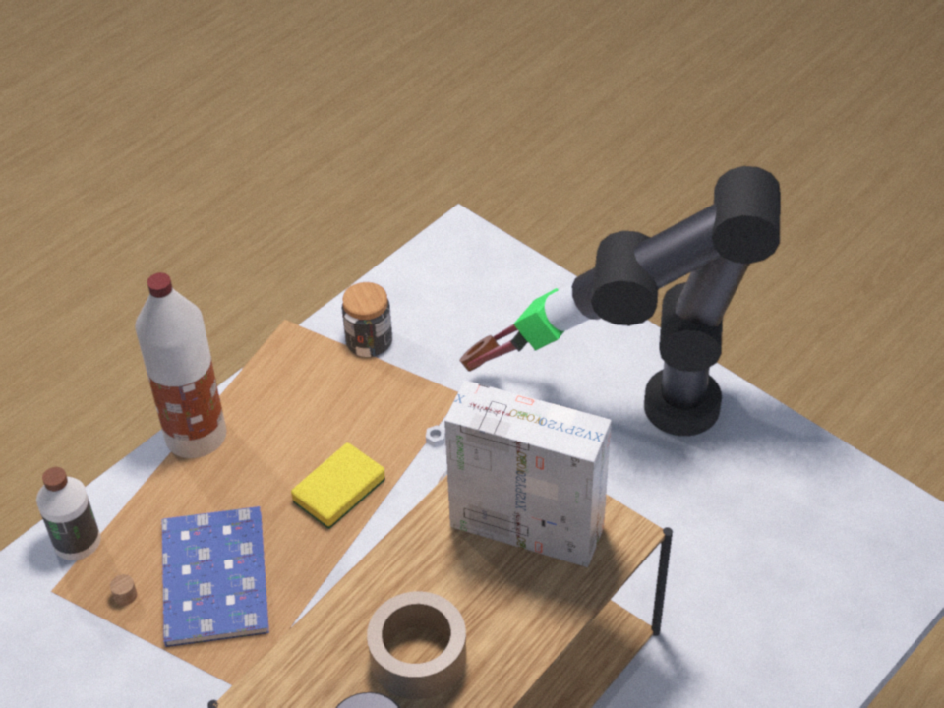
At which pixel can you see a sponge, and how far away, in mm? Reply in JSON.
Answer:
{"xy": [338, 485], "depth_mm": 2172}

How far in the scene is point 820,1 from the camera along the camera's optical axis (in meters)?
4.46

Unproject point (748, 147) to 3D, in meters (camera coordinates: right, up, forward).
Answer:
(0.703, 0.526, 4.062)

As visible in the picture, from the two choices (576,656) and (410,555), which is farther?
(576,656)

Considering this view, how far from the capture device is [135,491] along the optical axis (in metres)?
2.21

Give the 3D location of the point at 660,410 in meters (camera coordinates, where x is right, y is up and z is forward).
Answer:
(0.263, -0.079, 2.237)

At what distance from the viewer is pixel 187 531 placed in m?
2.14

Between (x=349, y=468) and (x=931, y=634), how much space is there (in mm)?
1453

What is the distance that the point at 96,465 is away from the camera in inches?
134.84

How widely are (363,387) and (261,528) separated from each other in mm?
286

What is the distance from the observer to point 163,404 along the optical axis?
2.16 metres

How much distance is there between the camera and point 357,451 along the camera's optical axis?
2.21m

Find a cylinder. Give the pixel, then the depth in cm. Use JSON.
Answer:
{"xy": [123, 589], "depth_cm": 206.6}

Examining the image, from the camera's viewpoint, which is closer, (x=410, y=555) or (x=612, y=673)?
(x=410, y=555)

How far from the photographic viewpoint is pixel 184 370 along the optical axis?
6.909 feet

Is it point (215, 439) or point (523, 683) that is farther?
point (215, 439)

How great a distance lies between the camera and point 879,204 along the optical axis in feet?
12.84

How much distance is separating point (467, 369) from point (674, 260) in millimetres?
388

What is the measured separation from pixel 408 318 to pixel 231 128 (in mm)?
1895
